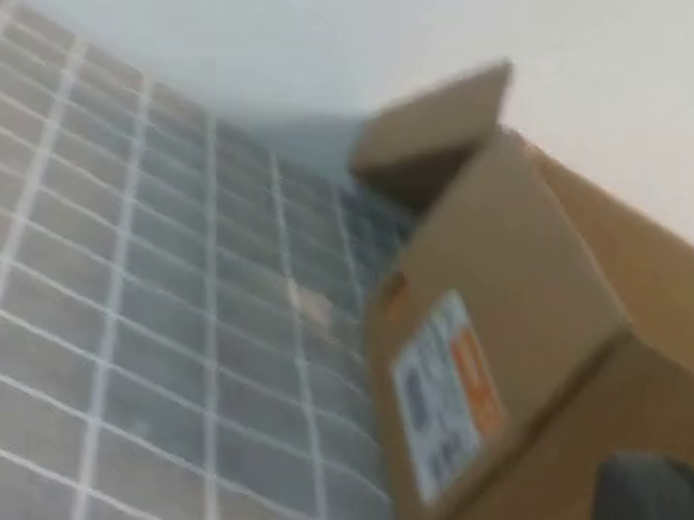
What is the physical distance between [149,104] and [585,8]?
284 millimetres

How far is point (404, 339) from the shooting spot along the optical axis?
0.556 meters

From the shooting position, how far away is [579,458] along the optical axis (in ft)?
1.414

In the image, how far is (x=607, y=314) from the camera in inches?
16.68

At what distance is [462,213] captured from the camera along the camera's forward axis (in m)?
0.576

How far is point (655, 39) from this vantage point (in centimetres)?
79.2

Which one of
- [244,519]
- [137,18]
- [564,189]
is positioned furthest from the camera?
[137,18]

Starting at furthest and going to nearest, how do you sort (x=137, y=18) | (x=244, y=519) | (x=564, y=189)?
(x=137, y=18)
(x=564, y=189)
(x=244, y=519)

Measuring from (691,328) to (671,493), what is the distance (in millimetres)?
567

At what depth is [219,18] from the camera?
75.1 cm

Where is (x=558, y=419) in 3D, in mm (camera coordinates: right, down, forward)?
(74, 57, 425)

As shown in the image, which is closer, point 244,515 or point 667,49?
point 244,515

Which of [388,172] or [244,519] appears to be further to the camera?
[388,172]

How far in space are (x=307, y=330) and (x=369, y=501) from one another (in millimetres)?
127

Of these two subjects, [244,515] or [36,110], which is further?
[36,110]

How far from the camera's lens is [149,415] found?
1.423 feet

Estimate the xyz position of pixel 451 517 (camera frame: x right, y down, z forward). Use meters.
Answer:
(0.039, 0.096, 0.445)

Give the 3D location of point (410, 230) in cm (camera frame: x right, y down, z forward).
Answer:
(4.3, -2.0, 82.2)

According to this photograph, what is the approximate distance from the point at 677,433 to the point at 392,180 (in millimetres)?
387

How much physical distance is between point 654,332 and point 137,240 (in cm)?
28.2

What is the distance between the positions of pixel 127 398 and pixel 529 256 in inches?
6.91

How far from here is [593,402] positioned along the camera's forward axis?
1.383ft

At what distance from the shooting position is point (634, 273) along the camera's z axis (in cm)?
63.0
